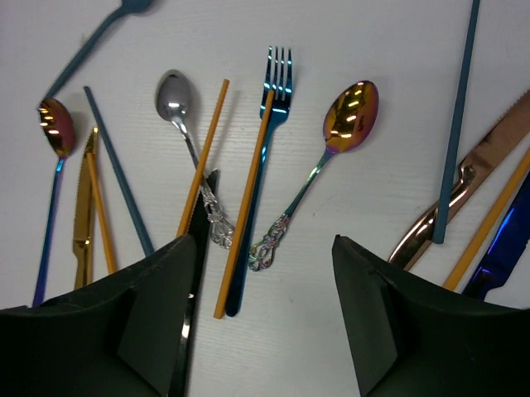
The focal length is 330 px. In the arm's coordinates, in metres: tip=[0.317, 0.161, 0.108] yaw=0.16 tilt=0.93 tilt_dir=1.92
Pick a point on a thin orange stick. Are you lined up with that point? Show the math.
Thin orange stick: pixel (247, 208)
Where the gripper would land, going straight down: (297, 231)
Error right in the image ≈ -0.039 m
Error up in the image ≈ 0.017 m
Image right, in the arm's axes = (cos(yaw), sin(yaw)) = (cos(0.16), sin(0.16)) = (0.987, 0.159)
Image up, in the arm's axes = (-sin(yaw), cos(yaw)) = (-0.159, 0.987)
Move = error right × image right + error up × image up = -0.039 × (0.987, 0.159) + 0.017 × (-0.159, 0.987) = (-0.041, 0.011) m
Target = tip + move = (0.317, 0.161) + (-0.041, 0.011) = (0.276, 0.172) m
Length of the move = √((-0.041)² + 0.011²) = 0.042 m
Lined up (within 0.02 m)? 0.042 ≥ 0.02, so no
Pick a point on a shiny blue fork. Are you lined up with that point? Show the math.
Shiny blue fork: pixel (277, 74)
Where the gripper would land, going straight down: (297, 231)
Error right in the image ≈ -0.014 m
Error up in the image ≈ 0.123 m
Image right, in the arm's axes = (cos(yaw), sin(yaw)) = (cos(0.16), sin(0.16)) = (0.987, 0.159)
Image up, in the arm's axes = (-sin(yaw), cos(yaw)) = (-0.159, 0.987)
Move = error right × image right + error up × image up = -0.014 × (0.987, 0.159) + 0.123 × (-0.159, 0.987) = (-0.033, 0.119) m
Target = tip + move = (0.317, 0.161) + (-0.033, 0.119) = (0.284, 0.280) m
Length of the move = √((-0.033)² + 0.119²) = 0.123 m
Lined up (within 0.02 m)? 0.123 ≥ 0.02, so no
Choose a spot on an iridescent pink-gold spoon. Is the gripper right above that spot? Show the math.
Iridescent pink-gold spoon: pixel (352, 112)
Where the gripper would land, going straight down: (297, 231)
Error right in the image ≈ 0.043 m
Error up in the image ≈ 0.083 m
Image right, in the arm's axes = (cos(yaw), sin(yaw)) = (cos(0.16), sin(0.16)) = (0.987, 0.159)
Image up, in the arm's axes = (-sin(yaw), cos(yaw)) = (-0.159, 0.987)
Move = error right × image right + error up × image up = 0.043 × (0.987, 0.159) + 0.083 × (-0.159, 0.987) = (0.029, 0.089) m
Target = tip + move = (0.317, 0.161) + (0.029, 0.089) = (0.346, 0.250) m
Length of the move = √(0.029² + 0.089²) = 0.094 m
Lined up (within 0.02 m)? 0.094 ≥ 0.02, so no
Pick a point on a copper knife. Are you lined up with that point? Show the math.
Copper knife: pixel (464, 183)
Where the gripper would land, going straight down: (297, 231)
Error right in the image ≈ 0.117 m
Error up in the image ≈ 0.034 m
Image right, in the arm's axes = (cos(yaw), sin(yaw)) = (cos(0.16), sin(0.16)) = (0.987, 0.159)
Image up, in the arm's axes = (-sin(yaw), cos(yaw)) = (-0.159, 0.987)
Move = error right × image right + error up × image up = 0.117 × (0.987, 0.159) + 0.034 × (-0.159, 0.987) = (0.110, 0.052) m
Target = tip + move = (0.317, 0.161) + (0.110, 0.052) = (0.427, 0.213) m
Length of the move = √(0.110² + 0.052²) = 0.122 m
Lined up (within 0.02 m)? 0.122 ≥ 0.02, so no
